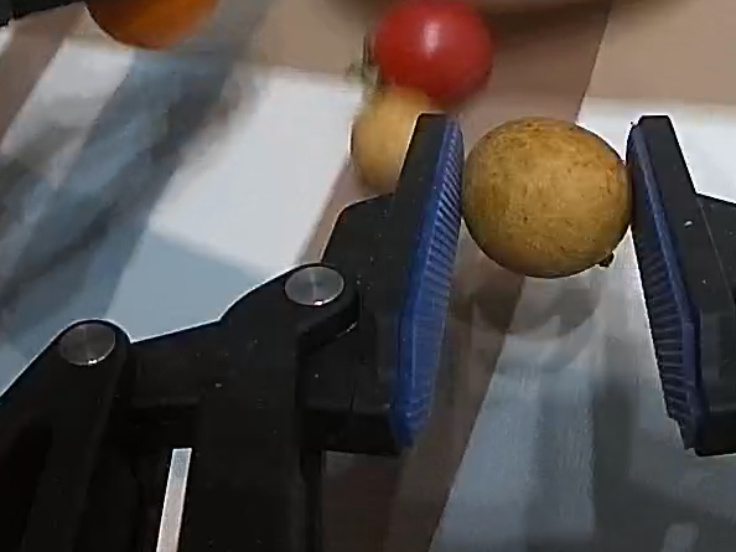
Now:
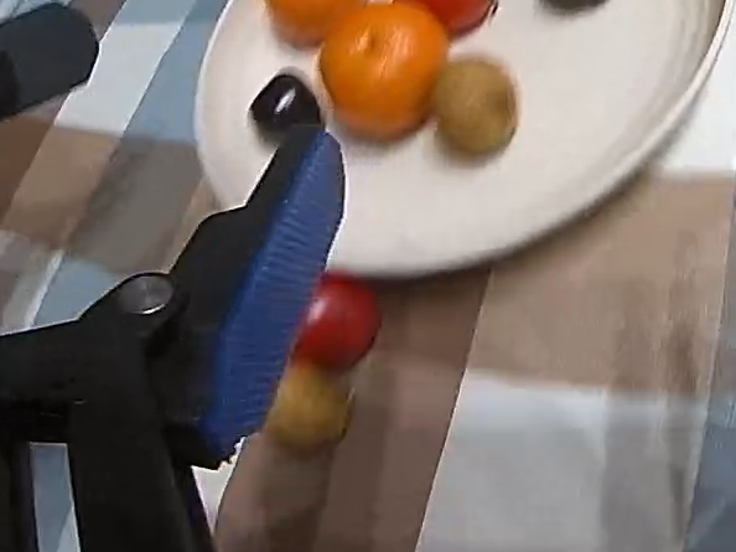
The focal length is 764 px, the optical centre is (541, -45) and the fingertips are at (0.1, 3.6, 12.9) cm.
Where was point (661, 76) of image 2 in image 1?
out of view
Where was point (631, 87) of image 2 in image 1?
out of view
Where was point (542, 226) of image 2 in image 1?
out of view
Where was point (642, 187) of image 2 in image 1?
out of view
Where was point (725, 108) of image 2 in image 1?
out of view
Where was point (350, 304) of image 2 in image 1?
[460, 30]
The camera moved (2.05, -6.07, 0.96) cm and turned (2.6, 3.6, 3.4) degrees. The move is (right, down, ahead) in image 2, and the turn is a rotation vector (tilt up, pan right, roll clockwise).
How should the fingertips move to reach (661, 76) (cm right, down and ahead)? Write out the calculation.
Match in image 1: out of view, so can't triangulate
Estimated depth ≈ 21.1 cm
Right of the camera = (x - centre x) * depth / focal length = (661 - 541) * 21.1 / 764 = 3.3 cm
Down from the camera = (y - centre y) * depth / focal length = (76 - (-45)) * 21.1 / 764 = 3.3 cm
Offset = (right, down, depth) - fingertips = (3.3, 3.3, 21.1) - (0.1, 3.6, 12.9) = (3.2, -0.3, 8.2) cm
If I closed now, would that point be between the fingertips? no
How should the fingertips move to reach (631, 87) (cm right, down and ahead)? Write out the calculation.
Match in image 1: out of view, so can't triangulate
Estimated depth ≈ 21.3 cm
Right of the camera = (x - centre x) * depth / focal length = (631 - 541) * 21.3 / 764 = 2.5 cm
Down from the camera = (y - centre y) * depth / focal length = (87 - (-45)) * 21.3 / 764 = 3.7 cm
Offset = (right, down, depth) - fingertips = (2.5, 3.7, 21.3) - (0.1, 3.6, 12.9) = (2.4, 0.1, 8.4) cm
If I closed now, would that point be between the fingertips? no
